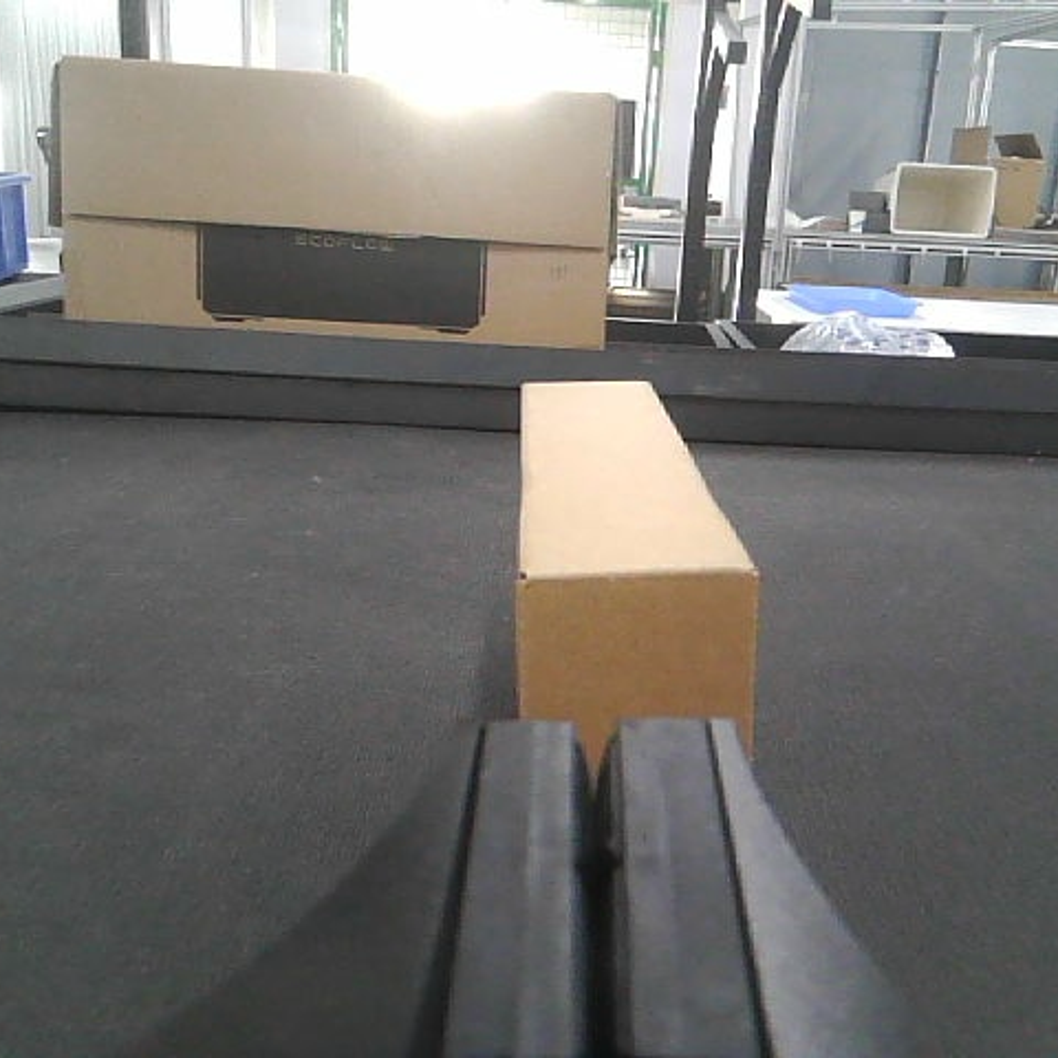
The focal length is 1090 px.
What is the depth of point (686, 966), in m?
0.080
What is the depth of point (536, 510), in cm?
35.0
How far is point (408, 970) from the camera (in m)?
0.079
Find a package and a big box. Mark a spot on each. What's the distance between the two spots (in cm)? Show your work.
Package: at (633, 563), depth ≈ 30.2 cm
Big box: at (338, 210), depth ≈ 105.9 cm
Gap in the image plane ≈ 38.0 cm
Depth gap = 105.9 − 30.2 = 75.7 cm
Straight-line distance = √(gap in the image plane² + depth gap²) = √(38.0² + 75.7²) = 84.7 cm
